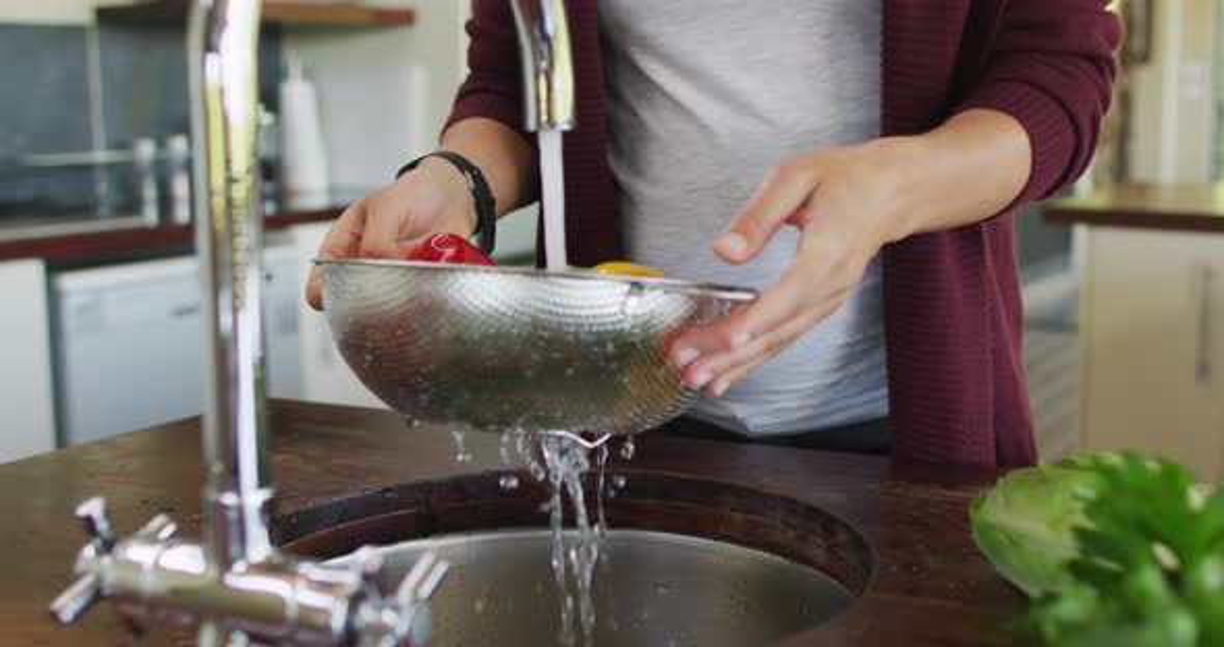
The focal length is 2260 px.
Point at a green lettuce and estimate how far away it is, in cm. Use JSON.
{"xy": [1034, 523], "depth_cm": 114.8}
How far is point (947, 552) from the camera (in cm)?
128.4
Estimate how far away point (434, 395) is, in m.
1.247
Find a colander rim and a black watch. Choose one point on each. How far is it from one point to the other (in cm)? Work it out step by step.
Colander rim: pixel (561, 274), depth ≈ 117.1 cm
Black watch: pixel (476, 195), depth ≈ 157.3 cm
Offset across the image ≈ 9.3 cm
Depth offset = 157.3 − 117.1 = 40.2 cm
Total distance = √(offset across the image² + depth offset²) = √(9.3² + 40.2²) = 41.3 cm
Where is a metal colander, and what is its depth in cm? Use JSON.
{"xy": [517, 343], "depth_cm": 119.8}
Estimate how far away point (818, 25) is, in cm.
162.8
